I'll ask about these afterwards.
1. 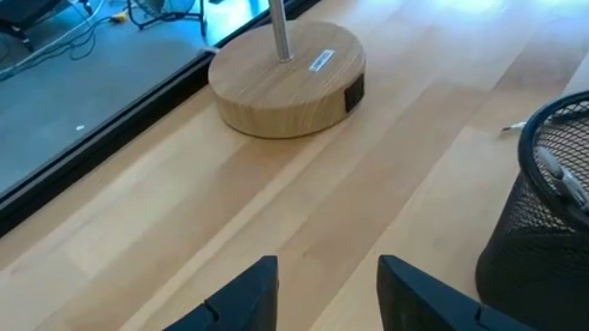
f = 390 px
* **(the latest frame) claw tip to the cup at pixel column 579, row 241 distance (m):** 0.104
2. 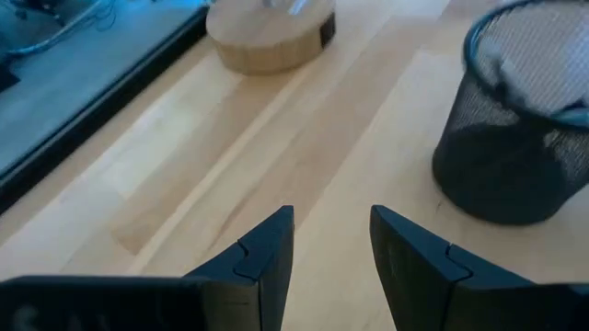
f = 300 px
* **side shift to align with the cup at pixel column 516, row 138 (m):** right: 0.093
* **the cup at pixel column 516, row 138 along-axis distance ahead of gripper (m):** 0.040
